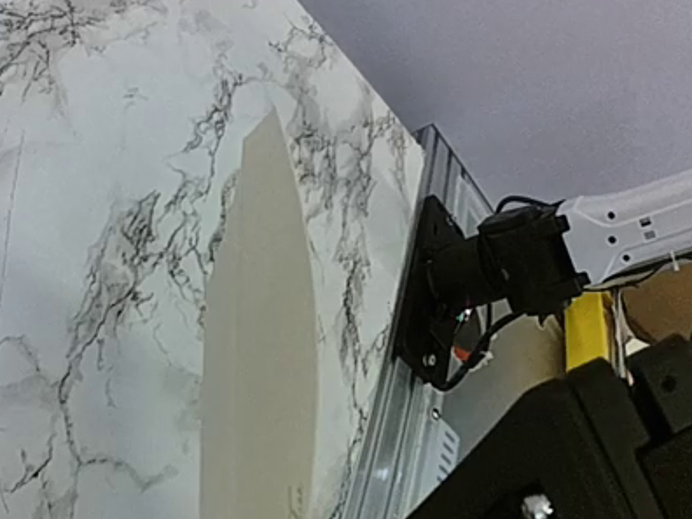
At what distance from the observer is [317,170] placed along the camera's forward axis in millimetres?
460

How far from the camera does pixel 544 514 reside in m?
0.089

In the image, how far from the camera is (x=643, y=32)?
1.769ft

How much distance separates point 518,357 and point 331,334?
33.7 centimetres

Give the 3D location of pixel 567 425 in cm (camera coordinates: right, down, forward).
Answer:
(3.8, 2.7, 9.2)

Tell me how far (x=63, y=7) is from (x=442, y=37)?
0.401m

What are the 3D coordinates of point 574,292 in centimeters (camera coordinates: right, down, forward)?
(18.1, 2.4, 44.5)

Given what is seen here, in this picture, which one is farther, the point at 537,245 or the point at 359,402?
the point at 537,245

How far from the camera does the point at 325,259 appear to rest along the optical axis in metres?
0.430

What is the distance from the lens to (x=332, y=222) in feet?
1.485

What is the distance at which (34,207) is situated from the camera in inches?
10.32

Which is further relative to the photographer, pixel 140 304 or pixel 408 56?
pixel 408 56

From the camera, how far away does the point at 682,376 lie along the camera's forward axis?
0.097 meters

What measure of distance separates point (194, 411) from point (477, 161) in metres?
0.518

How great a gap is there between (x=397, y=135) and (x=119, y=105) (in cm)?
32.3

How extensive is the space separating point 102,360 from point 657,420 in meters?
0.246

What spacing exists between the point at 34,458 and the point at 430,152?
52.7cm

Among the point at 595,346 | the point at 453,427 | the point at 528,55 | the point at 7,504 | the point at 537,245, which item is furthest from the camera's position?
the point at 595,346

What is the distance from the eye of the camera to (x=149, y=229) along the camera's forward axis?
315mm

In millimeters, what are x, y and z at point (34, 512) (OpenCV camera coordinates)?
(-134, 109, 213)

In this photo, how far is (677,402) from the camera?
9.4 centimetres

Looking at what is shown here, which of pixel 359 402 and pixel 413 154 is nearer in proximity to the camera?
pixel 359 402

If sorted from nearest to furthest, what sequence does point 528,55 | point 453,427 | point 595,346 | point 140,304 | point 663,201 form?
point 140,304
point 663,201
point 453,427
point 528,55
point 595,346
